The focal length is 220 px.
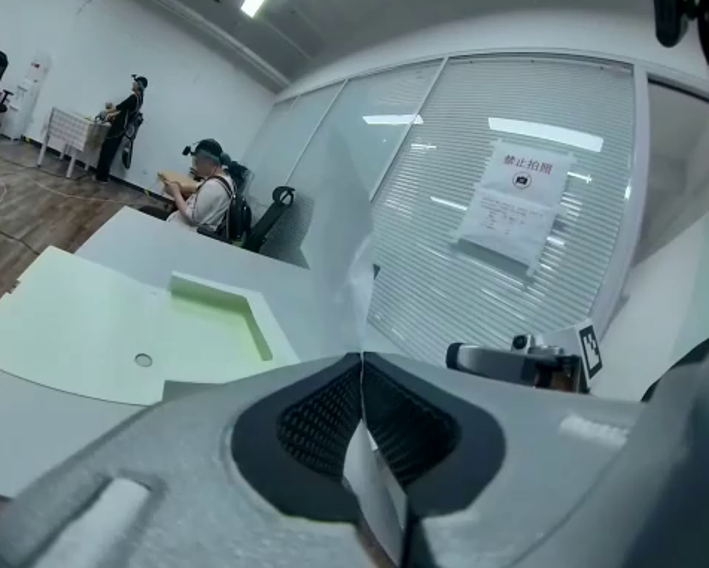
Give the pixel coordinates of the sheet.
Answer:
(379,498)

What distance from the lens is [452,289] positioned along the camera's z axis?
835 millimetres

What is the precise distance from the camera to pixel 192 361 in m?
0.358

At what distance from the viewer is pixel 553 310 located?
59.4cm

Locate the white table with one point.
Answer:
(20, 447)

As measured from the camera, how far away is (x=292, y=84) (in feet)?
9.027

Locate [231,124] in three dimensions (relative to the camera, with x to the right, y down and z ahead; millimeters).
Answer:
(-2187, -2663, 3020)

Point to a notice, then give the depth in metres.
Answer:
(516,206), 0.685 metres

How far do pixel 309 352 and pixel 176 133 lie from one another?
13.824 feet

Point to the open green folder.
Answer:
(99, 327)

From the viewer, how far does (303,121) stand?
6.757 ft

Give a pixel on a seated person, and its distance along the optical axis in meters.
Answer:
(207, 196), 1.263 meters

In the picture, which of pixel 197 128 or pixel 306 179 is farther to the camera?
pixel 197 128

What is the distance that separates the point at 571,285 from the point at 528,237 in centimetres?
21.9

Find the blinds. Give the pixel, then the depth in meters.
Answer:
[413,254], 0.968 meters

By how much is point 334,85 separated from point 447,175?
1962 millimetres

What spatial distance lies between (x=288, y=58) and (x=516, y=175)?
13.757 feet

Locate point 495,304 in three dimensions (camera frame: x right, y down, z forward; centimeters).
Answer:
(49.3, 8.8, 72.2)

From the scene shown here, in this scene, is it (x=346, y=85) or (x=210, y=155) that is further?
(x=346, y=85)

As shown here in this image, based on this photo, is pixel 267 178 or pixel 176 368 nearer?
pixel 176 368

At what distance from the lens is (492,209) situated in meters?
0.744

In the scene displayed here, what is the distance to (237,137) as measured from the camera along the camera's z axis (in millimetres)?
3199

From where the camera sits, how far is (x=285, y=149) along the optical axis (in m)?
2.166
